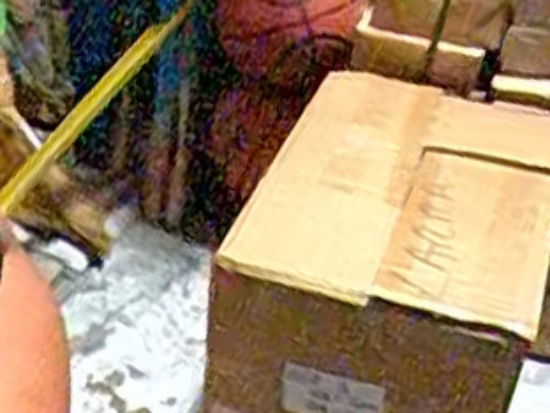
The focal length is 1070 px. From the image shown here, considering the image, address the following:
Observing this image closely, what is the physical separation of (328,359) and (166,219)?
34.67 inches

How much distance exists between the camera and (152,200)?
2.039 meters

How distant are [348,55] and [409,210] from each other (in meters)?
0.427

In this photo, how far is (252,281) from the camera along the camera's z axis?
121.2 centimetres

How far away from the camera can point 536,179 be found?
1.361 metres

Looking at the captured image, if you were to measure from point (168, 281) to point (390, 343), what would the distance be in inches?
28.93

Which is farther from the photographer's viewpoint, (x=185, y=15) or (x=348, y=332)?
(x=185, y=15)

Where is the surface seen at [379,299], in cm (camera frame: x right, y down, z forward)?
(11.0, 9.7, 113.0)

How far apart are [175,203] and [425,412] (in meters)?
0.929

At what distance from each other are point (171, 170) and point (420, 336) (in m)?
0.944

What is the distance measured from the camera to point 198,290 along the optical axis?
1.818m

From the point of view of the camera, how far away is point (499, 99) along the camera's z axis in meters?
1.495

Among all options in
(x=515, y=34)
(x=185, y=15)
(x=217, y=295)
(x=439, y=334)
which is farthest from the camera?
(x=185, y=15)

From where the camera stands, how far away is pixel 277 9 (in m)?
1.663

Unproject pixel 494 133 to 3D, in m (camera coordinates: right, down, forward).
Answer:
(0.275, -0.092, 1.357)

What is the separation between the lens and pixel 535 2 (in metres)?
1.462

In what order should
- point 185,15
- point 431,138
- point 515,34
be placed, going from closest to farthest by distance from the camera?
point 431,138 < point 515,34 < point 185,15

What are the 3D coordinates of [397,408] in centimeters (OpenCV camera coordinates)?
(13.6, 22.5, 119.7)

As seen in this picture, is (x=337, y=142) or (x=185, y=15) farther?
(x=185, y=15)

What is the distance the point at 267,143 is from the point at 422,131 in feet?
1.576

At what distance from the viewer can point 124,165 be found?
2.034m

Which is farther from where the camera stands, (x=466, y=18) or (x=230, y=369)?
(x=466, y=18)

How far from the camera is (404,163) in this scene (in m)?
1.444
